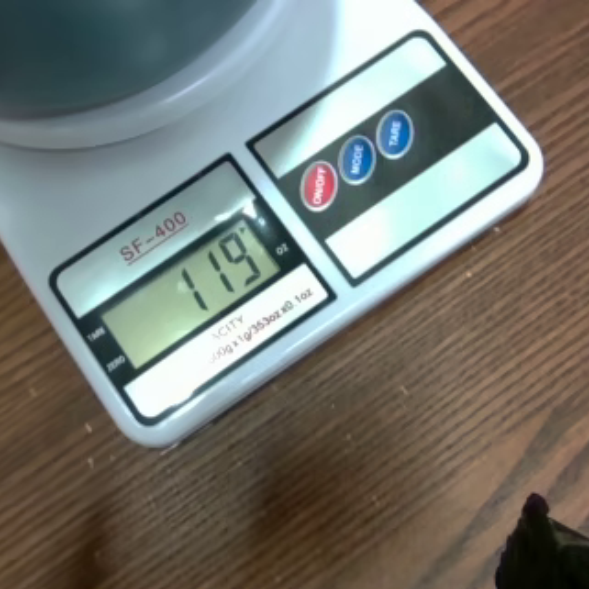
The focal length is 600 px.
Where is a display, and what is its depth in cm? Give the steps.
Location: (217, 272)
Opposite edges: (118, 341), (260, 243)
Size in pixels = √((260 − 118)² + (341 − 243)²) = 173 px
Physical size ≈ 5.1 cm
Depth = focal length × physical size / size in pixels = 600 × 5.1 / 173 = 17.7 cm
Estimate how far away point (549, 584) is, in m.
0.08
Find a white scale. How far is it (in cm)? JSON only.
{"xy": [221, 210], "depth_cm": 18.0}
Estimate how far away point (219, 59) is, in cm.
17.3
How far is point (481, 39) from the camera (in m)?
0.21
